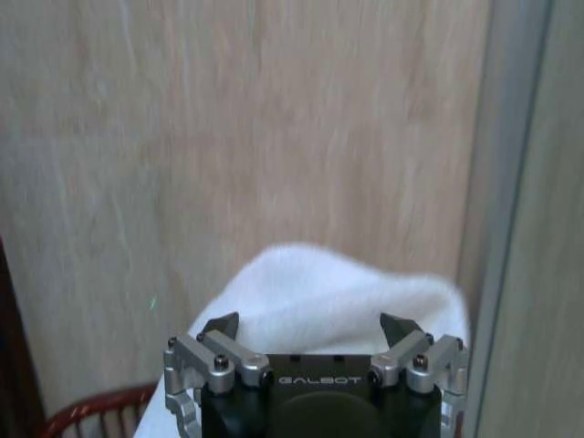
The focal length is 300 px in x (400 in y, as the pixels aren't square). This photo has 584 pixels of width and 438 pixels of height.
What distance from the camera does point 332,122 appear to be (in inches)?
12.06

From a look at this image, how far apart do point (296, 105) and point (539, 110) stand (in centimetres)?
25.8

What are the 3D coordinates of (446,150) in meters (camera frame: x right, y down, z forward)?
(0.173, -0.064, 0.338)

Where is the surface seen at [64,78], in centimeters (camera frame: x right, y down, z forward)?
(-20.0, -9.5, 25.3)

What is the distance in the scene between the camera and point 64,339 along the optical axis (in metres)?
0.305

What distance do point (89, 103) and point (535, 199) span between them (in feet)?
1.520

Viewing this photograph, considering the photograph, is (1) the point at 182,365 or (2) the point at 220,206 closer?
(1) the point at 182,365

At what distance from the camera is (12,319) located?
0.924ft

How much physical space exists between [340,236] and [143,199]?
0.685ft

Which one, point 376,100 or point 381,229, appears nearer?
point 376,100

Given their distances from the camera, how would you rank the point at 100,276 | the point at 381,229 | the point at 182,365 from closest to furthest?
the point at 182,365
the point at 100,276
the point at 381,229

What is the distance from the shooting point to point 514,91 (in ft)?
0.976

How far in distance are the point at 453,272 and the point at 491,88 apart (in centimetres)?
16.8

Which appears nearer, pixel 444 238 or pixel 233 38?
pixel 233 38

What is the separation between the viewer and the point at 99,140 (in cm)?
26.9

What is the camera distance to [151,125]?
274mm

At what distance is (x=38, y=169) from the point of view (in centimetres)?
26.5

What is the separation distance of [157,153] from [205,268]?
0.327 feet

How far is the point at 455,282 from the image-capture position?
379 mm

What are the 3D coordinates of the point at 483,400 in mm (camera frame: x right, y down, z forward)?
(247, 174, 386)

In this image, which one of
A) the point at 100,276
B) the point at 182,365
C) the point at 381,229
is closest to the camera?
the point at 182,365

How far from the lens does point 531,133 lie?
1.000ft
